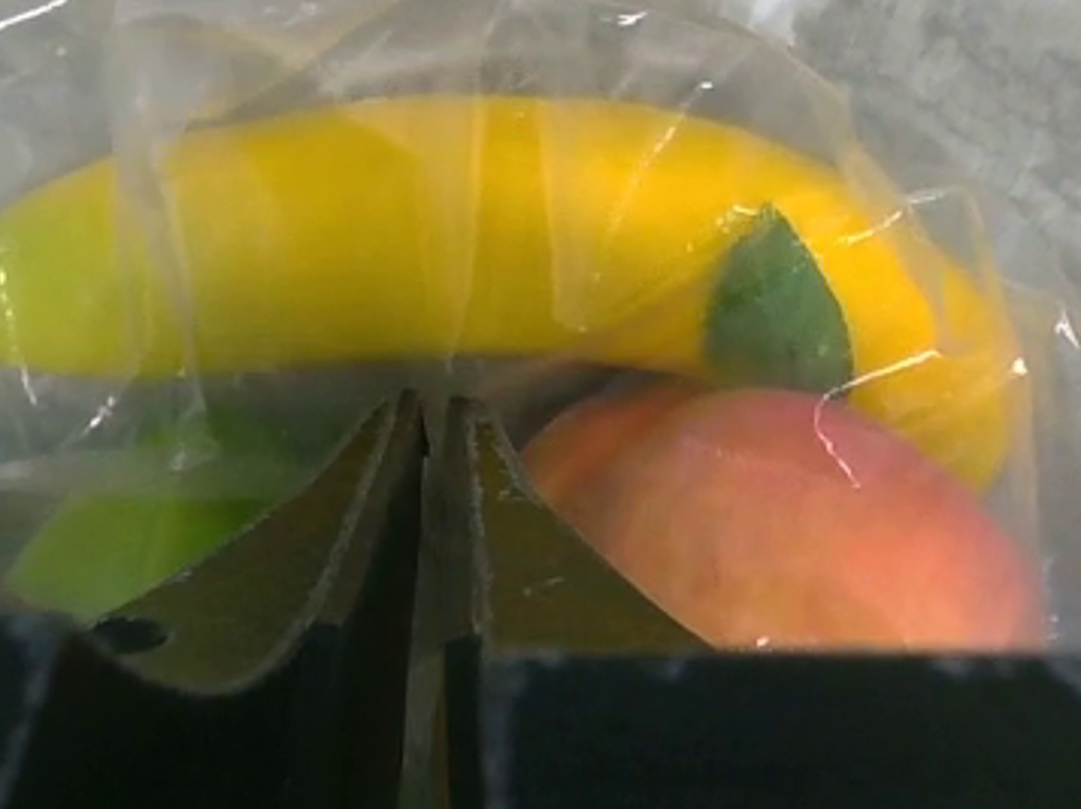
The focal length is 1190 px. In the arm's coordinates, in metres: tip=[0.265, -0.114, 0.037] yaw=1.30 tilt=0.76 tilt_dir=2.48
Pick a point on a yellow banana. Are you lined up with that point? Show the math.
Yellow banana: at (425, 228)
Spot straight below the gripper: (376, 367)
Offset right in the image ≈ 0.001 m
Offset up in the image ≈ 0.024 m
Image right, in the arm's axes = (cos(yaw), sin(yaw)) = (cos(1.30), sin(1.30)) = (0.267, 0.964)
Image up, in the arm's axes = (-sin(yaw), cos(yaw)) = (-0.964, 0.267)
Move = offset right × image right + offset up × image up = 0.001 × (0.267, 0.964) + 0.024 × (-0.964, 0.267) = (-0.023, 0.007) m
New position = tip + move = (0.265, -0.114) + (-0.023, 0.007) = (0.242, -0.107) m
Length of the move = √((-0.023)² + 0.007²) = 0.024 m
Lined up (within 0.02 m)? 0.024 ≥ 0.02, so no
